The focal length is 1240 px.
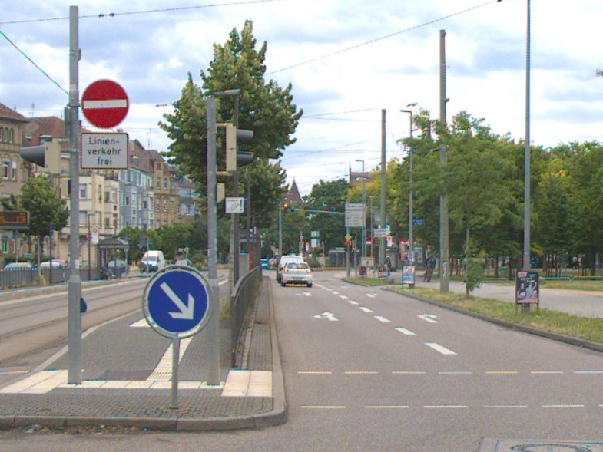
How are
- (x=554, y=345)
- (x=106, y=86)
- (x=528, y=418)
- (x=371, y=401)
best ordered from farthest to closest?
(x=554, y=345)
(x=106, y=86)
(x=371, y=401)
(x=528, y=418)

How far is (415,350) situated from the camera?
70.7 ft

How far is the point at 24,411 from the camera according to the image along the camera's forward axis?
11.7 metres

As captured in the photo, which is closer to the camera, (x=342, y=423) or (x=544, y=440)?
(x=544, y=440)

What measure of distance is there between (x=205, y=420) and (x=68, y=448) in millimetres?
1605

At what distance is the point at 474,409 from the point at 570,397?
167cm

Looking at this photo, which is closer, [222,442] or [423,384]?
[222,442]

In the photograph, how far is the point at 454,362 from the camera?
19094 mm

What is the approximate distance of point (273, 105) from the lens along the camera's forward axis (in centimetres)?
2911

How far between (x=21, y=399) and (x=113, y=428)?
72.6 inches

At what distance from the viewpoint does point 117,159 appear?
15.8 metres

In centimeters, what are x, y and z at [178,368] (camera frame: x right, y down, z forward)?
(-171, 192, 1760)

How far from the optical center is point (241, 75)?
2886 cm

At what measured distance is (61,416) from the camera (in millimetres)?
11504

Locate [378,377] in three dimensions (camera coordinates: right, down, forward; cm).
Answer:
(105, 198, 1686)

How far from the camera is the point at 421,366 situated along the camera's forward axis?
60.2ft

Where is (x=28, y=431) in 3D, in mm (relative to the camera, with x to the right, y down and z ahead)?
(-2432, 1760, 11391)

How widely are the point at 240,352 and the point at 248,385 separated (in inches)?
155

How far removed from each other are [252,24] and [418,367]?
533 inches

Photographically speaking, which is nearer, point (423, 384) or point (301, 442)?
point (301, 442)

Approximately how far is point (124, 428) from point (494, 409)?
4162mm

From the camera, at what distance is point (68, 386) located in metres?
15.4

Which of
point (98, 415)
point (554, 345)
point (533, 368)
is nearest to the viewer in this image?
point (98, 415)
